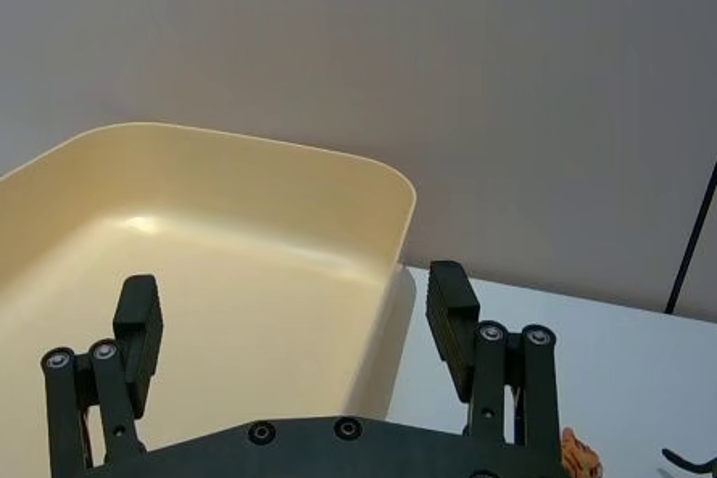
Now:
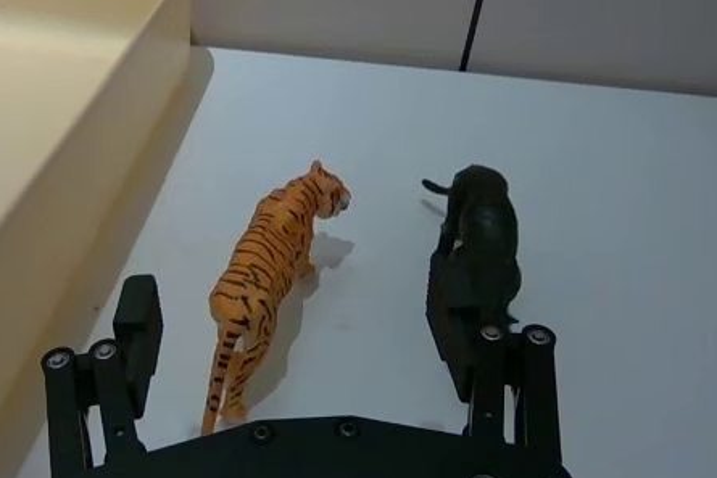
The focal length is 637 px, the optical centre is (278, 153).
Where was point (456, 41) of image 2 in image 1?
[666, 284]
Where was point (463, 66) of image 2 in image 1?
[669, 309]
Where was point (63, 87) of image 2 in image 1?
[277, 298]
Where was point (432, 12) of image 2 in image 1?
[641, 254]
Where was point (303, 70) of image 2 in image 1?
[505, 300]
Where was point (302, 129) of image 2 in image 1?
hidden
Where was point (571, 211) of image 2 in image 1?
out of view
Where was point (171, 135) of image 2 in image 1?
[386, 362]
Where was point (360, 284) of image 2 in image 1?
out of view
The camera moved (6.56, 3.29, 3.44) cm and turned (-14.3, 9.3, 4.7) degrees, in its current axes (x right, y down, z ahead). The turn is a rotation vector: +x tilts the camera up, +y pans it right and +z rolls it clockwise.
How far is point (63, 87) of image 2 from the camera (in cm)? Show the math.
In image 1: (277, 298)
Lens distortion: small
Corrected for the turn = (277, 298) rotated by (14.3, -9.3, -4.7) degrees = (179, 141)
Shift in x = 179 − 63 = 116 px
Pixels from centre = 179 − 278 = -99 px
Depth = (focal length × move right − pixels from centre × move ahead) / shift = (637 × 6.56 − (-99) × 3.44) / 116 = (4178.72 − (-340.56)) / 116 = 4519.28 / 116 = 39.0 cm
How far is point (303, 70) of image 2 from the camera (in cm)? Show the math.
In image 1: (505, 300)
Lens distortion: small
Corrected for the turn = (505, 300) rotated by (14.3, -9.3, -4.7) degrees = (394, 122)
Shift in x = 394 − 303 = 91 px
Pixels from centre = 394 − 278 = 116 px
Depth = (focal length × move right − pixels from centre × move ahead) / shift = (637 × 6.56 − 116 × 3.44) / 91 = (4178.72 − 399.04) / 91 = 3779.68 / 91 = 41.5 cm
